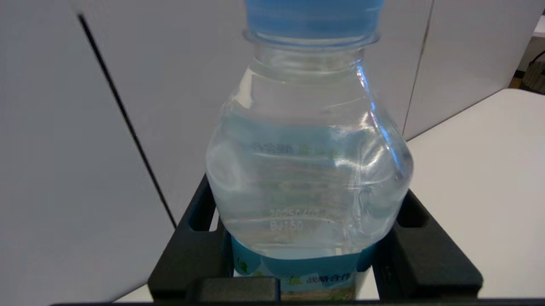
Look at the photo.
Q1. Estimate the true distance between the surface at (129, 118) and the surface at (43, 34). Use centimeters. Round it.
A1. 8 cm

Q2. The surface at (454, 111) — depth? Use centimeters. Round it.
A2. 58 cm

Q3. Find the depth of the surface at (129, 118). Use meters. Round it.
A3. 0.24 m

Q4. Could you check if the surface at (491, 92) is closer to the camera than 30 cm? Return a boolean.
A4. False

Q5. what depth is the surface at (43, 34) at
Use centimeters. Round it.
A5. 18 cm

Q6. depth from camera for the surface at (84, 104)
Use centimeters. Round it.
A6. 21 cm

